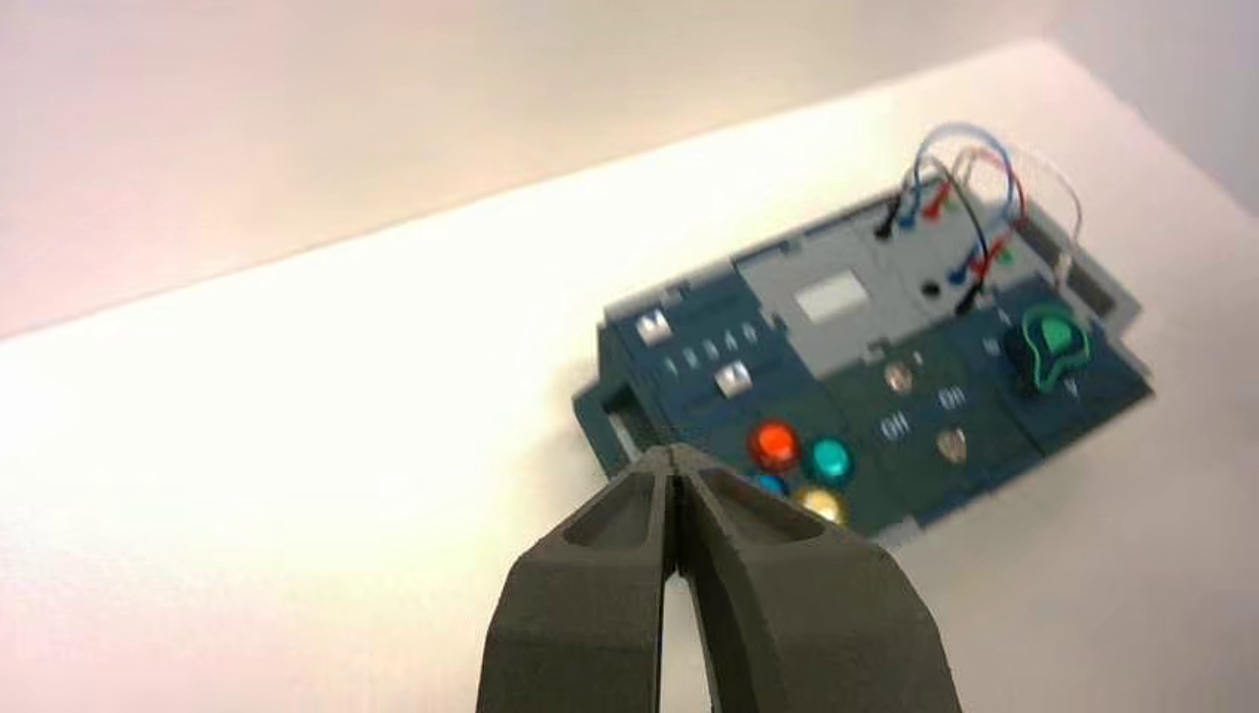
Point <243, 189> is 0.084 meters above the tabletop.
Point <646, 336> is 0.092 meters above the tabletop.
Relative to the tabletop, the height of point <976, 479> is 0.085 meters.
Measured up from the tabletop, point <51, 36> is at 0.217 meters.
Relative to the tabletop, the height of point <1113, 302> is 0.085 meters.
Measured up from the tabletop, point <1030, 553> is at 0.000 meters.
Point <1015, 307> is 0.085 meters above the tabletop.
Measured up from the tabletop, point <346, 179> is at 0.067 meters.
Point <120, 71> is 0.190 meters above the tabletop.
